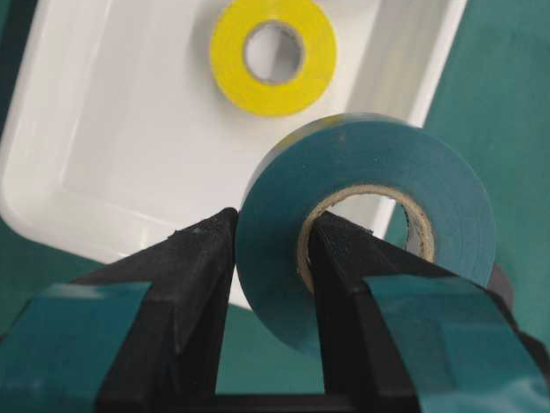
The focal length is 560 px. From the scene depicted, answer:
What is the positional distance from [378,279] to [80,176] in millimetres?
297

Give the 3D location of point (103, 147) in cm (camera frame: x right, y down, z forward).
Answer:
(-10.9, -3.7, 35.5)

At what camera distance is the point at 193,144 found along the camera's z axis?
356 mm

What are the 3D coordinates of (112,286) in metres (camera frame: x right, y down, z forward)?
(-0.028, 0.014, 0.097)

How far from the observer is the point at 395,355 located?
0.076 meters

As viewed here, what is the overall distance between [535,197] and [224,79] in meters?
0.210

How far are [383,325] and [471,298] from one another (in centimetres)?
1.7

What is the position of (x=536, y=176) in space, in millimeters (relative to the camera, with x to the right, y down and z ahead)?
(166, -19, 360)

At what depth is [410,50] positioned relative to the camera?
32.7 centimetres

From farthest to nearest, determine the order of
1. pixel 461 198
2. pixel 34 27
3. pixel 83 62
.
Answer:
pixel 83 62 > pixel 34 27 > pixel 461 198

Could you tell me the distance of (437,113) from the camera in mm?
354

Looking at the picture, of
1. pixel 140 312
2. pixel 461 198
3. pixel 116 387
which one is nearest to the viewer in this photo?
pixel 116 387

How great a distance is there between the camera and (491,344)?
77mm

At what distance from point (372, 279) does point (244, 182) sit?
0.867ft

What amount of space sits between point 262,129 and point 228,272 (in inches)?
8.56

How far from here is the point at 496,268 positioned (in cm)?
35.0

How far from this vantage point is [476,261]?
0.143 meters

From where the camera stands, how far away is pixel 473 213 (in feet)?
0.454

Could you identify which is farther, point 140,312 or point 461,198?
point 461,198

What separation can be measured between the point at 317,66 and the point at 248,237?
0.206 meters

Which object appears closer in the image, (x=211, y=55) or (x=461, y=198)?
(x=461, y=198)

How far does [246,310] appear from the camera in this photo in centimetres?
37.1

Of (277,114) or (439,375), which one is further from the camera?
(277,114)
